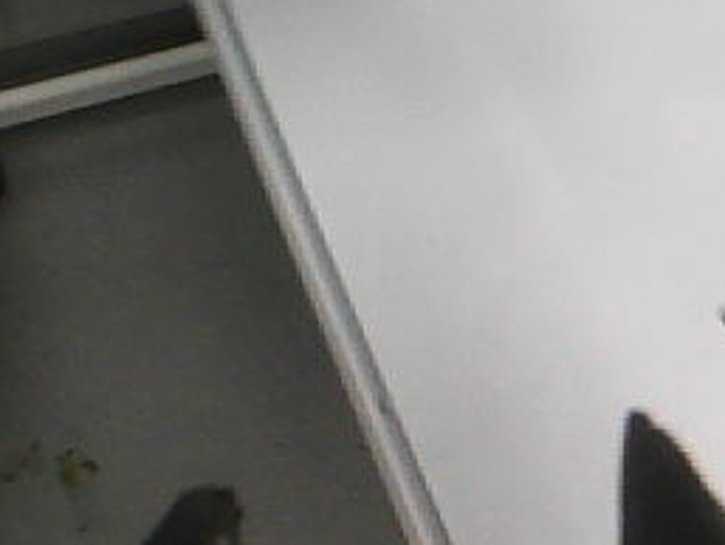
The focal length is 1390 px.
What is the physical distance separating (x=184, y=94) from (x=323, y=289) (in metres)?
0.850

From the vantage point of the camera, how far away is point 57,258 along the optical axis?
1.261 metres

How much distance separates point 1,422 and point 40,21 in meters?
0.346

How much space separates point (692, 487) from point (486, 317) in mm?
352

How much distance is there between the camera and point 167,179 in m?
1.298

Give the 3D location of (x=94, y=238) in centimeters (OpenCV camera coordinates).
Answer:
(-24.2, -3.1, 127.0)

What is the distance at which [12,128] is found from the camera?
1.316m

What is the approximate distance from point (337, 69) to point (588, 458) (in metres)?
0.180

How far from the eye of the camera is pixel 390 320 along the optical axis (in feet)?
1.631

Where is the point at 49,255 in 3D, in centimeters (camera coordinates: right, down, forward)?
(-28.1, -1.6, 126.2)

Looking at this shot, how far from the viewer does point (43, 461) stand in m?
1.177

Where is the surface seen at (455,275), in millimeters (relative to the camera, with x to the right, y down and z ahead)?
(32, 1, 470)

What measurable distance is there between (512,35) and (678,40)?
0.220ft

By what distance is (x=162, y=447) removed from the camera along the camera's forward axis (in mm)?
1186

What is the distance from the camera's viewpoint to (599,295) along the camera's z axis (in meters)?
0.422

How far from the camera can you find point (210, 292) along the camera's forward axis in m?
1.251

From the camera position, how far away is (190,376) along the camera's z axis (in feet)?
3.989
